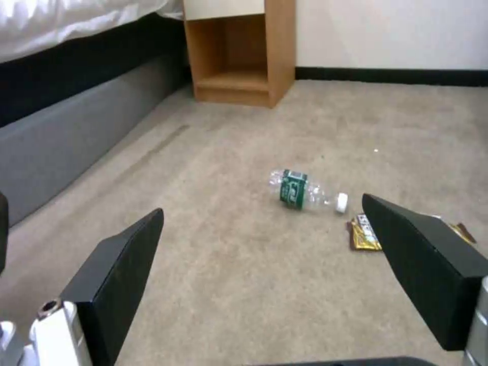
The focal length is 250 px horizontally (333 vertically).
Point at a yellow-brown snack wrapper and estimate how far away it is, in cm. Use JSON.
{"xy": [365, 235], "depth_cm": 50.3}
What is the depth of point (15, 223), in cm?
68.0
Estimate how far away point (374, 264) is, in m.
0.46
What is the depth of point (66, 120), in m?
0.77
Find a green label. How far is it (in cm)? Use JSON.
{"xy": [300, 189], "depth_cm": 56.1}
